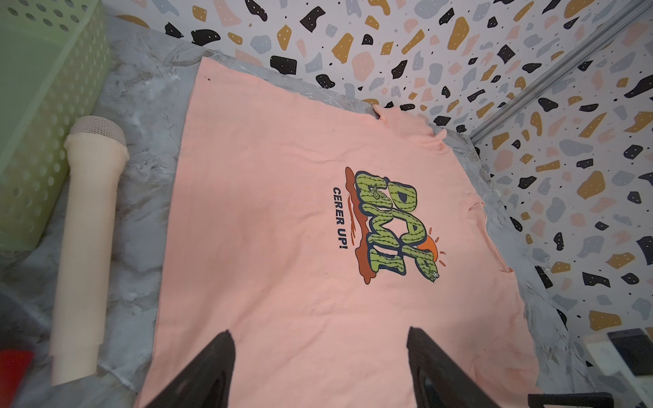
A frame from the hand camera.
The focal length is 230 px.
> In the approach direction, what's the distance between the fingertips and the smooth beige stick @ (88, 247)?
The smooth beige stick @ (88, 247): 10.9 cm.
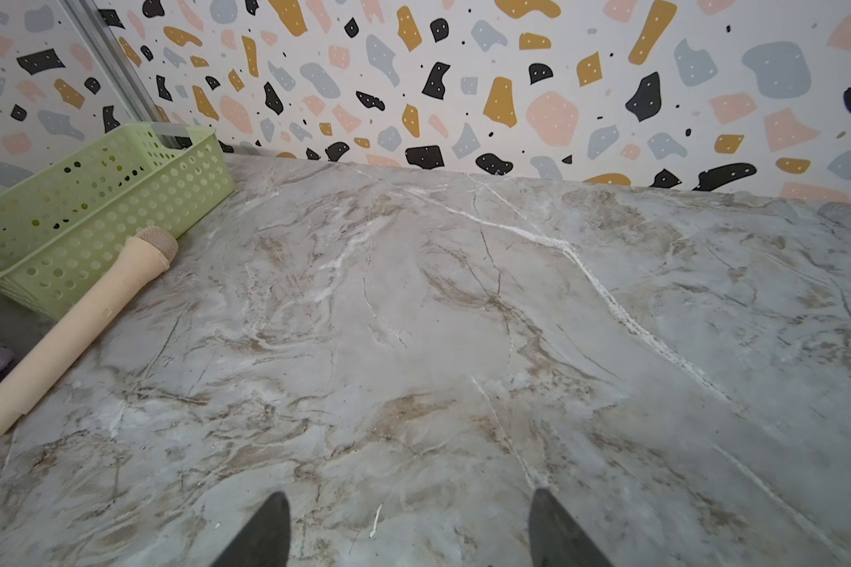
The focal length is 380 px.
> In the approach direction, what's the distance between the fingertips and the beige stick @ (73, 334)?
The beige stick @ (73, 334): 25.4 cm.
